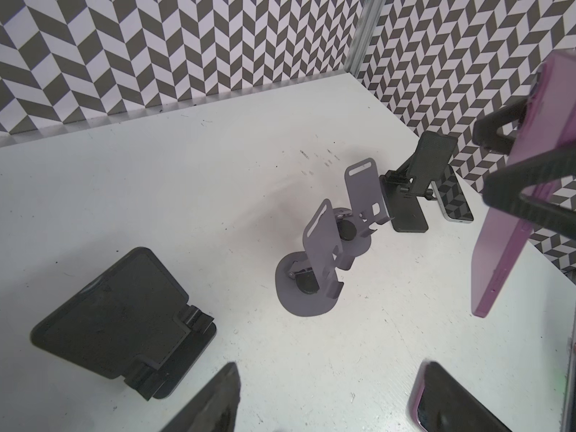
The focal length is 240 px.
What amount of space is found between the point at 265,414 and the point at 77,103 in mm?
431

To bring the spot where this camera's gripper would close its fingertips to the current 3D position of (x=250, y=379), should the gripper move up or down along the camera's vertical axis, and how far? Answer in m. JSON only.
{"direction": "down", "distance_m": 0.096}

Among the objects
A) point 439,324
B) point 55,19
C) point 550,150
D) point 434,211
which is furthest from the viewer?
point 434,211

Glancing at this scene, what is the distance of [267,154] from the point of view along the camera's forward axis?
41.8 centimetres

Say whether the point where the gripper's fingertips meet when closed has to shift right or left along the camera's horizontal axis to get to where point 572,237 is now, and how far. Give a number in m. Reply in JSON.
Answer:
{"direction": "right", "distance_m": 0.114}

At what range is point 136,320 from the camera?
0.626 feet

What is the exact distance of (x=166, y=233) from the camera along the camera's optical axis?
0.313 m

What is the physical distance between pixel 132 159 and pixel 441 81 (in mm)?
615

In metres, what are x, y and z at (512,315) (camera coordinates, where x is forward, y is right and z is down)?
(0.333, 0.367, 0.152)

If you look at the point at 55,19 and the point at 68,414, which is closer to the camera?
the point at 68,414

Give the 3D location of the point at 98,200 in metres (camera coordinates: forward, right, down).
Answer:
(0.322, -0.212, -0.014)

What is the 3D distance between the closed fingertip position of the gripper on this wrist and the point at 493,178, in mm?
111

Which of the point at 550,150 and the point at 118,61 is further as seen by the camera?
the point at 118,61

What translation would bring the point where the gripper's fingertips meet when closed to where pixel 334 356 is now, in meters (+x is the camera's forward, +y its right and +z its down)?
(0.174, 0.039, 0.094)

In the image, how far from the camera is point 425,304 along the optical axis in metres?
0.318

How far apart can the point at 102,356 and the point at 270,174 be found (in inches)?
11.09

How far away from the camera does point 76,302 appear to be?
15.9 cm

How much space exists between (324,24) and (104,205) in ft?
1.704

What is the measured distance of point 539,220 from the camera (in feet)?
0.312

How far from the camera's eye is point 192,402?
7.2 cm

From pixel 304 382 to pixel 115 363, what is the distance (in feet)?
0.535

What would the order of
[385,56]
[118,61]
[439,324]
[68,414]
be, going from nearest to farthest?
[68,414], [439,324], [118,61], [385,56]

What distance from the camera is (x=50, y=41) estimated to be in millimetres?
336

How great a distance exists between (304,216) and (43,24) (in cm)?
34.1

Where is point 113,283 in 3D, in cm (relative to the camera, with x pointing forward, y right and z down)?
(17.2, -10.9, 4.2)

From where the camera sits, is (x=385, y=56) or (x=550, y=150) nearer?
(x=550, y=150)

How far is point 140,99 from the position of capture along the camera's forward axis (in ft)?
1.397
